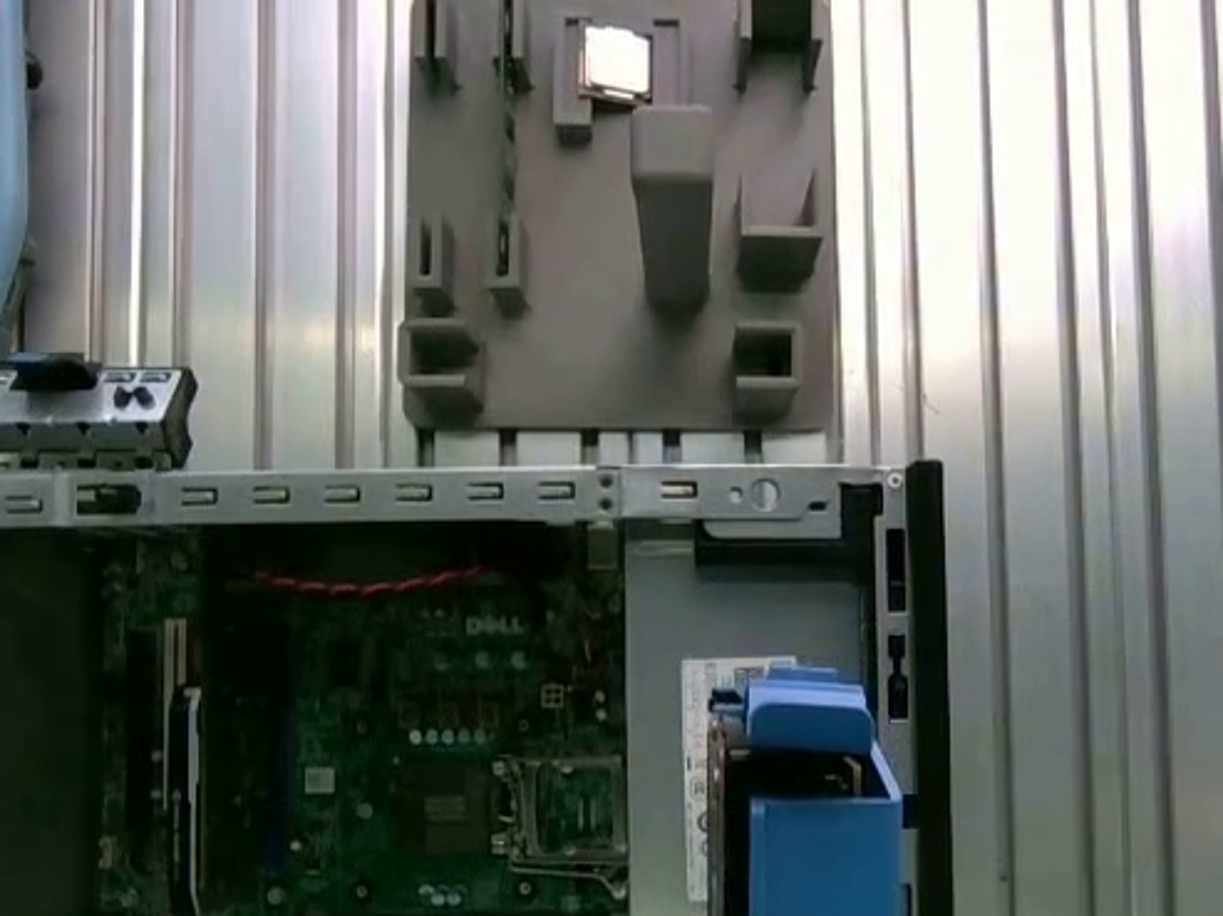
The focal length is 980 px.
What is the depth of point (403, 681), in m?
0.451
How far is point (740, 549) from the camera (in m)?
0.311
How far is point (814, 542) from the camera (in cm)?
30.9
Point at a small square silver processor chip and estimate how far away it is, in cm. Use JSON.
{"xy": [618, 55], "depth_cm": 46.8}
